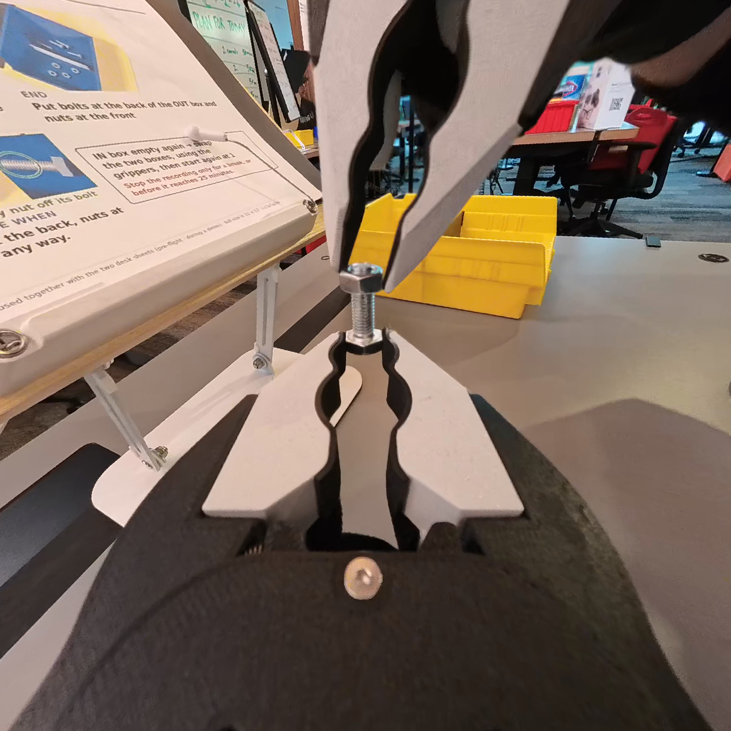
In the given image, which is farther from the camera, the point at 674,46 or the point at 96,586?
the point at 674,46

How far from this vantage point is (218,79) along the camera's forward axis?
25.6 centimetres

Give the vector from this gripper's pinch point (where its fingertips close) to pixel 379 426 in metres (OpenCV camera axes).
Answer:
(0.013, 0.073, 0.139)

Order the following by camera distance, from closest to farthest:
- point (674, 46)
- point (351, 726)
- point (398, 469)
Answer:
point (351, 726)
point (398, 469)
point (674, 46)

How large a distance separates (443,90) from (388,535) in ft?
0.82

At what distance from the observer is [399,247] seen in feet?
0.36

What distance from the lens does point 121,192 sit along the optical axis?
171 millimetres

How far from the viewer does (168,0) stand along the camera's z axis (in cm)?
25.4

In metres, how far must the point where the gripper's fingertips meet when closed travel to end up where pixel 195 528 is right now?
0.11

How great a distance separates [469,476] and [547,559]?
0.02m

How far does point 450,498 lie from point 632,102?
2862mm

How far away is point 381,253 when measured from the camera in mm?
427

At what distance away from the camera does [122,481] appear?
0.867 ft

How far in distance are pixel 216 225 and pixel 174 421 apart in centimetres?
21.1

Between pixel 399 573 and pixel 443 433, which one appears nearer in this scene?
pixel 399 573

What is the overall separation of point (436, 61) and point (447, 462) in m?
0.15

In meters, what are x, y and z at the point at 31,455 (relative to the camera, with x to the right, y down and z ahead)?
(-0.328, 0.088, 0.301)

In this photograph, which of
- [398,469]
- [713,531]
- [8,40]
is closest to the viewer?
[398,469]

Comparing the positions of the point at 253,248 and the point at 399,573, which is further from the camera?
the point at 253,248

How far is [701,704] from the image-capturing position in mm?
147

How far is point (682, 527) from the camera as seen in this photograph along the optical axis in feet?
0.67

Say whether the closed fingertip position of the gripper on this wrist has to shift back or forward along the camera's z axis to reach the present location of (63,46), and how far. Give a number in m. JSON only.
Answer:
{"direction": "forward", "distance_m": 0.033}

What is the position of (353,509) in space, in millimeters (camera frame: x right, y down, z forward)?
(-9, 109, 233)

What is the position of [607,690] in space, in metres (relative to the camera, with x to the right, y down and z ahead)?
(0.031, 0.041, 0.039)

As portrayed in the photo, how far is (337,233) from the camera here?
115 millimetres

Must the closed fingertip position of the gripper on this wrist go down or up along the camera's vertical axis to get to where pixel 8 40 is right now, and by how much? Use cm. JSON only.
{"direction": "up", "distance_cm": 16.1}

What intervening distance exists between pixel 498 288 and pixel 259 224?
0.988 feet
